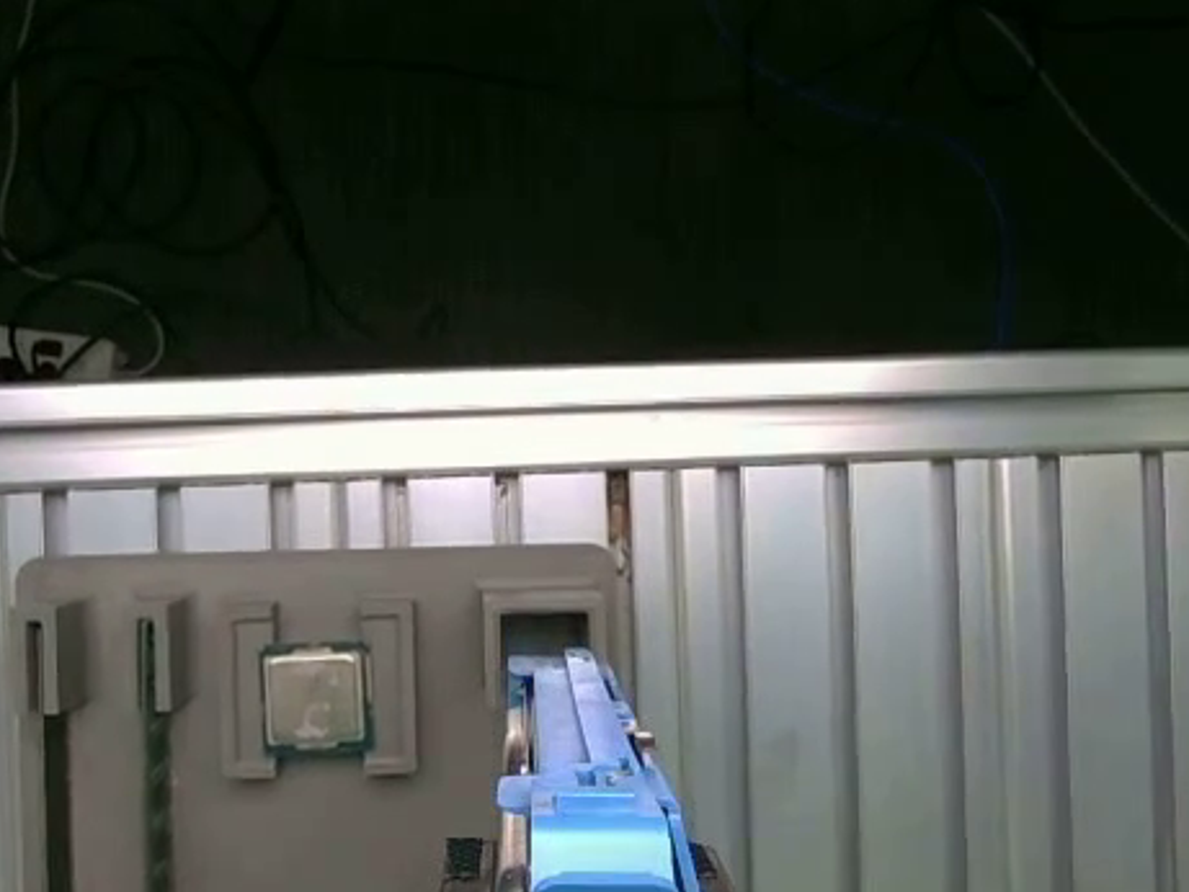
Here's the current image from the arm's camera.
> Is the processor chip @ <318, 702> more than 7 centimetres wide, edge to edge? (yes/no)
no
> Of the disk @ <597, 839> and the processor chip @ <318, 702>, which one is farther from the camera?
the processor chip
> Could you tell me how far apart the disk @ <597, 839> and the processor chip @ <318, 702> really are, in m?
about 0.230 metres
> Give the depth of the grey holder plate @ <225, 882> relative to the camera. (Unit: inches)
about 13.9 inches
